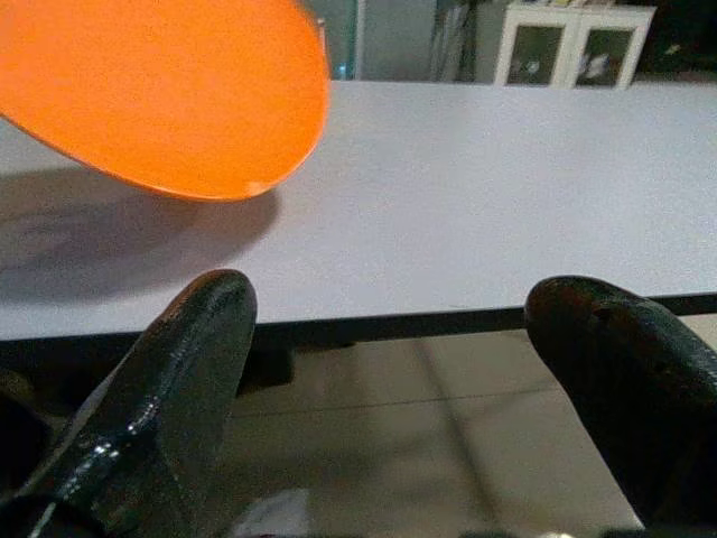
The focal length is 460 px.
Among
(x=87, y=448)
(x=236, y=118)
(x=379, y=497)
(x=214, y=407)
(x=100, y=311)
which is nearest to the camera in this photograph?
(x=87, y=448)

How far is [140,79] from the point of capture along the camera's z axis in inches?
10.01

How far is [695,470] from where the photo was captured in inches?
2.41

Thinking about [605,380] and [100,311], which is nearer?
[605,380]

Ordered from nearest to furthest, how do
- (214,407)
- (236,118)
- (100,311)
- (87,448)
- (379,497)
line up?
(87,448) → (214,407) → (100,311) → (236,118) → (379,497)

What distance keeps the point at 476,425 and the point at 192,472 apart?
0.994 metres

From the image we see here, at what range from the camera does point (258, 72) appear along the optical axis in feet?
1.010

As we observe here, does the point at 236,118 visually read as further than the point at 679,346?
Yes

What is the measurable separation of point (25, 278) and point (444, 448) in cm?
85.6

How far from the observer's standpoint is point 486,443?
0.934m

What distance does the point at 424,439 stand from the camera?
3.088 ft

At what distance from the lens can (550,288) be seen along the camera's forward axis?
9.1 centimetres

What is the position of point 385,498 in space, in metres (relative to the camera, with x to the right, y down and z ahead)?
(0.049, 0.428, 0.836)

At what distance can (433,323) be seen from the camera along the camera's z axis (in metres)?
0.225

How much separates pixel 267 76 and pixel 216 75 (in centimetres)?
3.5

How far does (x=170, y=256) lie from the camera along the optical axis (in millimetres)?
252

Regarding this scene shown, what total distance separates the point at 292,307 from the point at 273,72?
7.11 inches

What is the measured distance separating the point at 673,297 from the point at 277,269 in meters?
0.214

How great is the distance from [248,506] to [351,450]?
0.719ft

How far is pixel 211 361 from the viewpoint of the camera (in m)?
0.075

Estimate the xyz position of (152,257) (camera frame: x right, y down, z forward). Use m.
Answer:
(-0.114, -0.004, 0.250)

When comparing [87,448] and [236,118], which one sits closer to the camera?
[87,448]

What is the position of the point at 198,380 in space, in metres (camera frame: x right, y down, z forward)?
(-0.025, 0.018, 0.070)
